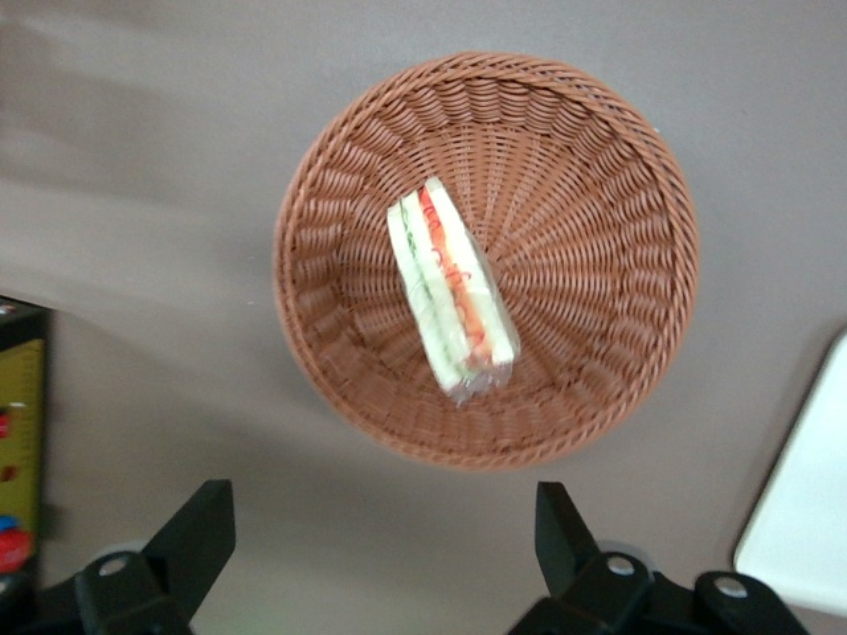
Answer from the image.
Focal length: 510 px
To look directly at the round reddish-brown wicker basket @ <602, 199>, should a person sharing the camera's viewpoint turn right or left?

right

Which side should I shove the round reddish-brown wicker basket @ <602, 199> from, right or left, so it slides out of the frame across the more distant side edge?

right

